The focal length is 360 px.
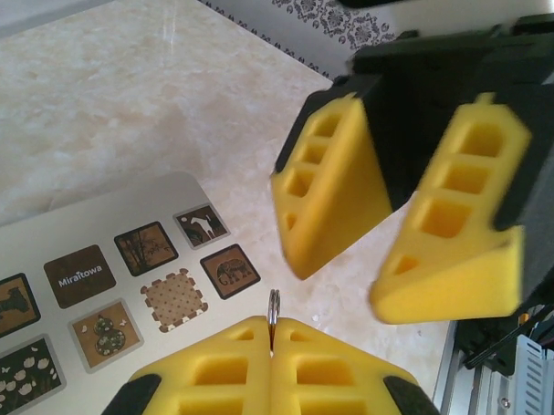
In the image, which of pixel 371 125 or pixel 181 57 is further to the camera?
pixel 181 57

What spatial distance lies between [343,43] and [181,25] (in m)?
0.301

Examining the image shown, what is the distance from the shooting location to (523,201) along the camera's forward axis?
81 millimetres

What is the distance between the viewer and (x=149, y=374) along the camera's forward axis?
0.064 m

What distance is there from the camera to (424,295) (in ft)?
0.300

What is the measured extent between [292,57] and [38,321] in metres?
0.601

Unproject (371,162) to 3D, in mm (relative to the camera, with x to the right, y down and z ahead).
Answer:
(36, -17, 137)

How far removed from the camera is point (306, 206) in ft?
0.393

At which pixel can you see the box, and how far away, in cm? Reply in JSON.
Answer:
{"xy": [91, 286], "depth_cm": 25.6}

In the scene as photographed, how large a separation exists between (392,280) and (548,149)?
0.047 metres

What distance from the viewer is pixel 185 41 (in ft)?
1.994

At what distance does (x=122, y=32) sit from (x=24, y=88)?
0.195 meters

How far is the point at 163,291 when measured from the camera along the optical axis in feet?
0.885

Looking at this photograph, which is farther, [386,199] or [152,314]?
[152,314]

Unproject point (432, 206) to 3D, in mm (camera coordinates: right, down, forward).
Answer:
(41, 0, 95)

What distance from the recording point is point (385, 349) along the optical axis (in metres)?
0.389

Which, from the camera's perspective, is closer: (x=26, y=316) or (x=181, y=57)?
(x=26, y=316)

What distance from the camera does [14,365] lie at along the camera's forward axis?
21.7 centimetres
